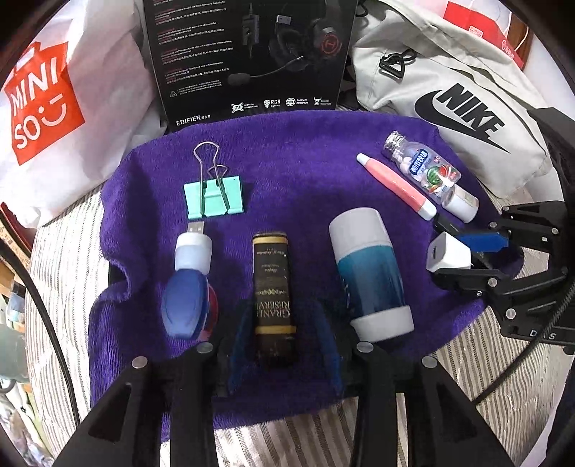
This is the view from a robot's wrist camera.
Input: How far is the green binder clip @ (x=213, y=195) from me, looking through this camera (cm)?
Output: 14.7cm from the camera.
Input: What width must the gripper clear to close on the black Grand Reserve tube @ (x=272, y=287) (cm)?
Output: Approximately 2.0cm.
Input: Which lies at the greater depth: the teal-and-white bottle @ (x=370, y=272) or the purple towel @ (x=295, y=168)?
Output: The purple towel, I'd say.
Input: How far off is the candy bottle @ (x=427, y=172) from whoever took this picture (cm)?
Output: Close to 16.5cm.
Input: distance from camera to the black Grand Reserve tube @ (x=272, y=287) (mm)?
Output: Roughly 124mm.
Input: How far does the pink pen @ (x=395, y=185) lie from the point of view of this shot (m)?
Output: Its depth is about 0.170m.
